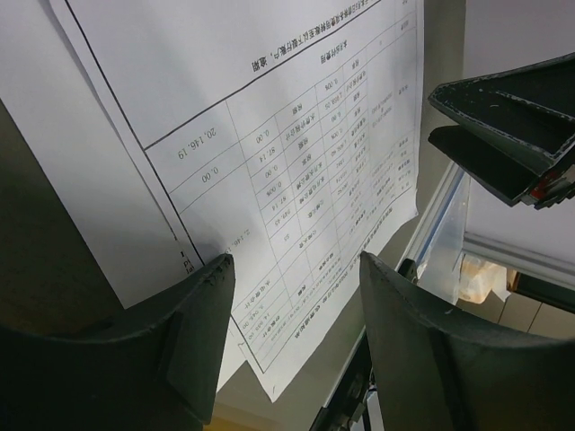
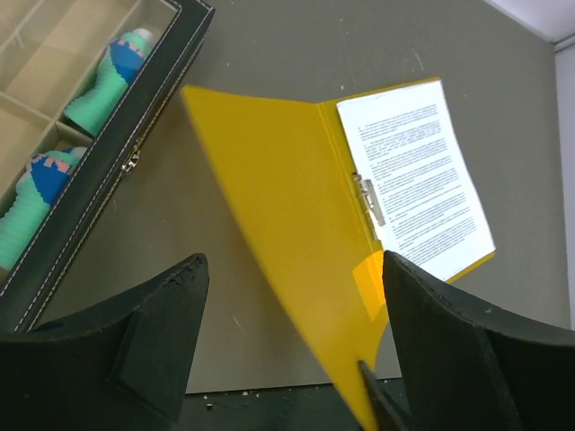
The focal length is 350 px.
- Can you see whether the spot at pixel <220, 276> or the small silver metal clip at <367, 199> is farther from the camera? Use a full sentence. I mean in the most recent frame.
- Checking the spot at pixel <220, 276> against the small silver metal clip at <367, 199>, the farther from the camera turns out to be the small silver metal clip at <367, 199>.
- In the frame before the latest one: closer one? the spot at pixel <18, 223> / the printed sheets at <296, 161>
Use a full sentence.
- Between the spot at pixel <18, 223> and the printed sheets at <296, 161>, the one more in the foreground is the spot at pixel <18, 223>.
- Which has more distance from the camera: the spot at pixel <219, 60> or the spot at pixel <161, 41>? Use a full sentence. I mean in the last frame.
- Between the spot at pixel <161, 41> and the spot at pixel <219, 60>, the one lying at greater depth is the spot at pixel <219, 60>.
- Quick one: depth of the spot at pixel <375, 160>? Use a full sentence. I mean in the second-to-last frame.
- The depth of the spot at pixel <375, 160> is 240 mm.
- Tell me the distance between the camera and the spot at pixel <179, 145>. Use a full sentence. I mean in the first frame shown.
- From where the picture was taken, the spot at pixel <179, 145> is about 112 mm away.
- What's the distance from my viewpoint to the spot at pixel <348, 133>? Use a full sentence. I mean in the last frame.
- Seen from the camera, the spot at pixel <348, 133> lies at a depth of 492 mm.
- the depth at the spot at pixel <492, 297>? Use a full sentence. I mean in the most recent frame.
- The depth of the spot at pixel <492, 297> is 599 mm.
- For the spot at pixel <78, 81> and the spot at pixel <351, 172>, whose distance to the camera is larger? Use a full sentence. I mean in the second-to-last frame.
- Between the spot at pixel <78, 81> and the spot at pixel <351, 172>, the object deeper in the scene is the spot at pixel <351, 172>.
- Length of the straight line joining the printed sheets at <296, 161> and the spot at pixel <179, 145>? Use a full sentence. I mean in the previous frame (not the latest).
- Measured in 3D, the distance from the printed sheets at <296, 161> to the spot at pixel <179, 145> is 66 mm.
